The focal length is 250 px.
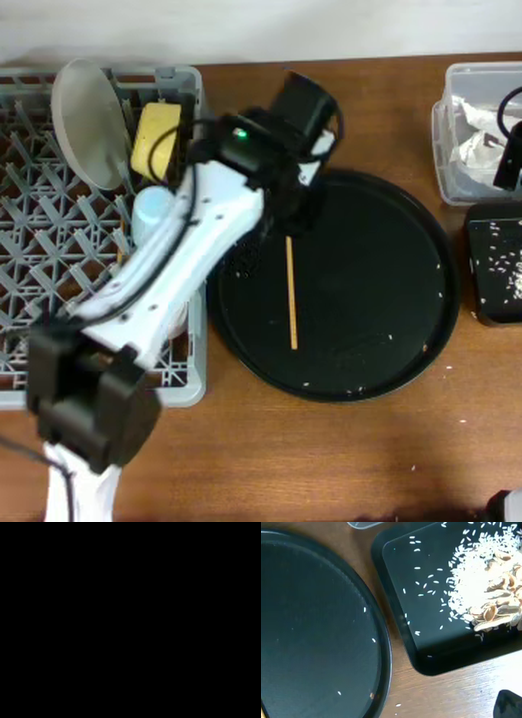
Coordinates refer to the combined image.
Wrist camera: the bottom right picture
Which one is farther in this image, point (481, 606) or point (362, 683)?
point (362, 683)

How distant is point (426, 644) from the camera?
1.136ft

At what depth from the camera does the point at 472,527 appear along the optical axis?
1.022ft

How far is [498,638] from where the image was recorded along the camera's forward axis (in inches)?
13.18

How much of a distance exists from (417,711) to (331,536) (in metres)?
0.274

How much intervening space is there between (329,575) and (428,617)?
145mm

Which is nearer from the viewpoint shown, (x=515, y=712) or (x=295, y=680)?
(x=515, y=712)

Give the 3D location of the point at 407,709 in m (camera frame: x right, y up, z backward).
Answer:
(0.023, -0.128, -0.367)

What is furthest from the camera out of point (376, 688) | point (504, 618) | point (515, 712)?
point (376, 688)

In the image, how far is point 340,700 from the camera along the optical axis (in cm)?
36.6

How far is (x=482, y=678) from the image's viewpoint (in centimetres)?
35.0

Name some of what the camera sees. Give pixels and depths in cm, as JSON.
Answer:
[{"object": "shallow black rectangular tray", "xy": [438, 649], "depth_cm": 34.6}]

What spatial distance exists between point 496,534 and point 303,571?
255 mm

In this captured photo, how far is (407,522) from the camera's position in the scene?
314 mm

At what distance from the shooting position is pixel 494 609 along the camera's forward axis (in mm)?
326

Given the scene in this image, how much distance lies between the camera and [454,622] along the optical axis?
0.336 meters

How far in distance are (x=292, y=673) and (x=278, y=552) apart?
17.6 centimetres

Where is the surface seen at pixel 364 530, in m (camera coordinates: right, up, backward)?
(-0.035, 0.119, -0.322)
